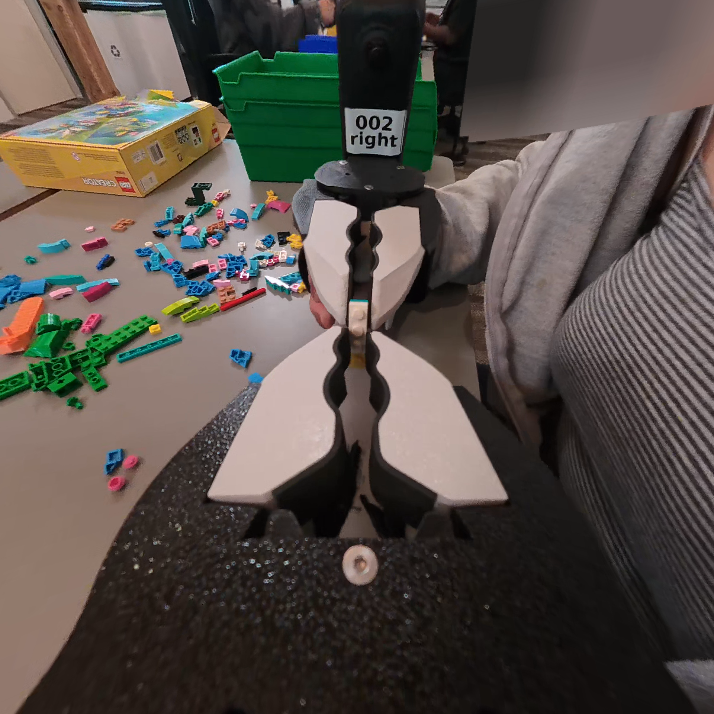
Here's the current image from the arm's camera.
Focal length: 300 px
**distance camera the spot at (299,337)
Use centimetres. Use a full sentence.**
The camera is separated from the spot at (299,337) by 26.6 centimetres.

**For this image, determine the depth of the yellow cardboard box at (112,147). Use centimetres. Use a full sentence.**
The z-distance from the camera to the yellow cardboard box at (112,147) is 38.6 centimetres.

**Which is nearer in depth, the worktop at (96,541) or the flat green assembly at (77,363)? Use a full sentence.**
Of the flat green assembly at (77,363) and the worktop at (96,541), the one nearer the lens is the worktop.

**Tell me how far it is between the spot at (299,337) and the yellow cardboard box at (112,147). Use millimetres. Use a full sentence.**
The spot at (299,337) and the yellow cardboard box at (112,147) are 386 millimetres apart.

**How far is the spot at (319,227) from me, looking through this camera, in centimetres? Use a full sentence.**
From where the picture was taken, the spot at (319,227) is about 16.3 centimetres away.

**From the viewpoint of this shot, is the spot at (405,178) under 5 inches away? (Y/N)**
N

